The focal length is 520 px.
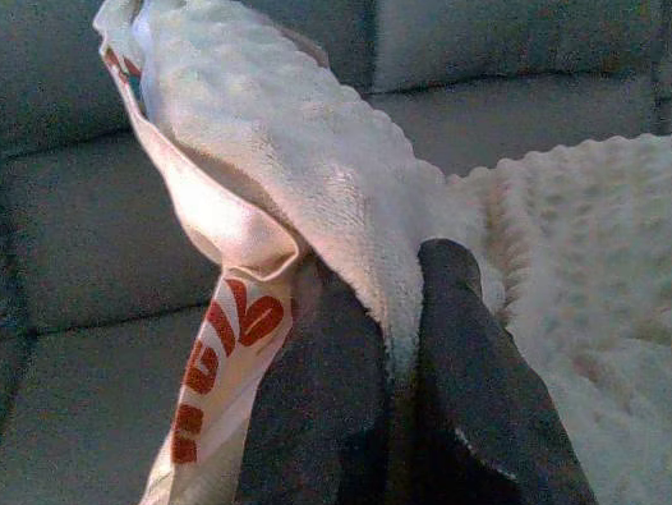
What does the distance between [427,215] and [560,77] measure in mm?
874

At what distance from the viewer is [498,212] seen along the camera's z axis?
14.6 centimetres

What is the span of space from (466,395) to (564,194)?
0.109 m

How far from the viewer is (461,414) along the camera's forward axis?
0.059 metres

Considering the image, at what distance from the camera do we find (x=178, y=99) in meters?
0.125

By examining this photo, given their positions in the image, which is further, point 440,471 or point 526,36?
point 526,36

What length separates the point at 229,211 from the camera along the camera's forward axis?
9.6 cm

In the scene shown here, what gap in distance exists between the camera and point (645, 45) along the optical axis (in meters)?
0.876

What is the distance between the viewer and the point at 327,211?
0.270ft

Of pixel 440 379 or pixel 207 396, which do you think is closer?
pixel 440 379

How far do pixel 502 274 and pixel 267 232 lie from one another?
6.3 centimetres

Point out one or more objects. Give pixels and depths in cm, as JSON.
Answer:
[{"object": "pillow", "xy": [307, 182], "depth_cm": 8.8}, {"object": "red-printed label", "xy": [222, 347], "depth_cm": 9.6}]

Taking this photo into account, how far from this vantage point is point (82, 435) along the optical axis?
1.901 feet

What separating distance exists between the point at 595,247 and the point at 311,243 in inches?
3.53

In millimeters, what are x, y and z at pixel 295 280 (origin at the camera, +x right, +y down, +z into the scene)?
(-7, 5, 87)

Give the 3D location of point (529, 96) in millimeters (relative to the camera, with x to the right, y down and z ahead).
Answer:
(317, -256, 839)

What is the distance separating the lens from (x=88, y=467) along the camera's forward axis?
1.791 feet

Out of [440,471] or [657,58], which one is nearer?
[440,471]
